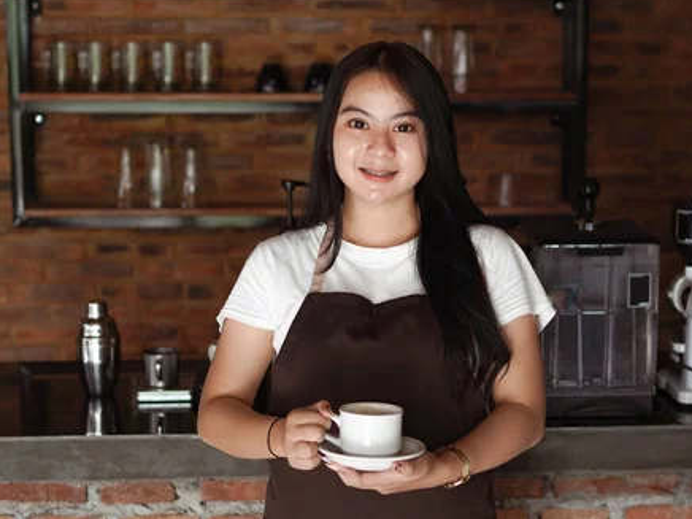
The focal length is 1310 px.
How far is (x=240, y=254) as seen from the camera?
4677 millimetres

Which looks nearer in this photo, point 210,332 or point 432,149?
point 432,149

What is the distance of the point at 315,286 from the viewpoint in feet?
6.58

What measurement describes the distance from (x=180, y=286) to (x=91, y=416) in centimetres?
209

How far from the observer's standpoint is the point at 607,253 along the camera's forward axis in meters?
2.62

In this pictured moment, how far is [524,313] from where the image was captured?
6.51ft

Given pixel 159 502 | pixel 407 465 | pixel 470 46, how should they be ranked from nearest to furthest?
pixel 407 465 < pixel 159 502 < pixel 470 46

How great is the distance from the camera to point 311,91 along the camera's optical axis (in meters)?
4.40

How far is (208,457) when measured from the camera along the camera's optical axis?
8.00 feet

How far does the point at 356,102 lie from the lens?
1934mm

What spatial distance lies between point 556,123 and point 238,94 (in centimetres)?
115

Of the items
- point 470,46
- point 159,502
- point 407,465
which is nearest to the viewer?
point 407,465

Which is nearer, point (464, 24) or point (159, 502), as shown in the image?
point (159, 502)

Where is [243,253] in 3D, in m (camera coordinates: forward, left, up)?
(4.67, 0.37, 0.02)

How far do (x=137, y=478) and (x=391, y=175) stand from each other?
2.88 ft

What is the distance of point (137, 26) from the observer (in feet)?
15.0

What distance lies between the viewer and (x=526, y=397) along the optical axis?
6.47 feet

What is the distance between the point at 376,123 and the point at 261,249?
0.28 metres

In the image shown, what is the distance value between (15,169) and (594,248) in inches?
95.5

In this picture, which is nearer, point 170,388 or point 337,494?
point 337,494

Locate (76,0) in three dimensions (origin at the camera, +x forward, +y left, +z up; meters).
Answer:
(4.54, 0.93, 0.89)

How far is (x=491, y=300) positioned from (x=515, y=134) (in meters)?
2.77

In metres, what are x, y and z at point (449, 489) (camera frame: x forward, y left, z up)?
(2.02, -0.16, -0.36)
